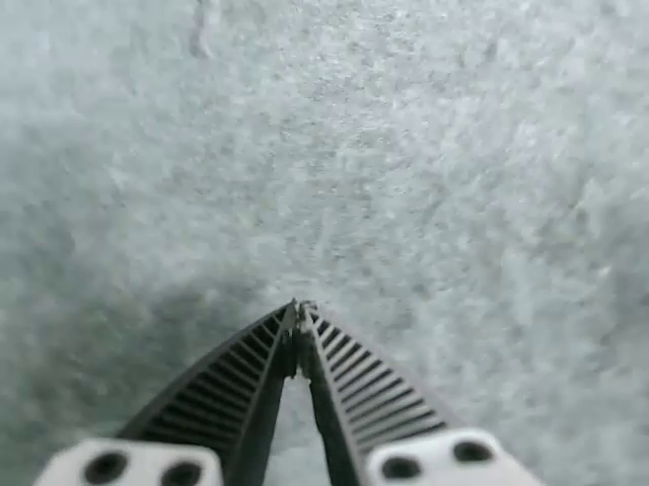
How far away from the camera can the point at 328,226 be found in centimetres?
17.8

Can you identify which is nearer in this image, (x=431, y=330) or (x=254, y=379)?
(x=254, y=379)

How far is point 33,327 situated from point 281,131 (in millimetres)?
119

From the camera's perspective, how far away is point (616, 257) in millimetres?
176

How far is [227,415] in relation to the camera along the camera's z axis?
8.7cm

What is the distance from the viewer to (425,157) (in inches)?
7.61

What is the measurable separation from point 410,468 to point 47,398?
0.13 metres

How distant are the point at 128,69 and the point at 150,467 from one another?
0.623 ft

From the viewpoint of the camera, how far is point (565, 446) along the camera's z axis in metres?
0.15

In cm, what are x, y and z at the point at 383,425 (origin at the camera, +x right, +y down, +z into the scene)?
(1.1, 3.2, 8.1)

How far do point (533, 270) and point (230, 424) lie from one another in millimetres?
132

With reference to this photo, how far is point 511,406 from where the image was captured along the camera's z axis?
0.497 ft

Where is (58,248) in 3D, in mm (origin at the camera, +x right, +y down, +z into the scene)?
(-99, 2, 171)

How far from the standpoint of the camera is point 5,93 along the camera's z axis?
0.656ft

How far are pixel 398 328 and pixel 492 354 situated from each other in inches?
1.31

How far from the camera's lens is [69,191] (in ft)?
0.59

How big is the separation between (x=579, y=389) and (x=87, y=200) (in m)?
0.19

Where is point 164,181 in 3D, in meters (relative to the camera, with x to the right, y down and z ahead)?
(-0.064, -0.025, 0.184)

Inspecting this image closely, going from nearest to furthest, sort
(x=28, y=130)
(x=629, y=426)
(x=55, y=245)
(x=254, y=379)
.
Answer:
1. (x=254, y=379)
2. (x=629, y=426)
3. (x=55, y=245)
4. (x=28, y=130)

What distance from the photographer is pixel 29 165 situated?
0.19m

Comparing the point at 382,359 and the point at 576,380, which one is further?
the point at 576,380

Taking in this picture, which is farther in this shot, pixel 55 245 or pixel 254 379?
pixel 55 245

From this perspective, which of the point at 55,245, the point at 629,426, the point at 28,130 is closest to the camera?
the point at 629,426
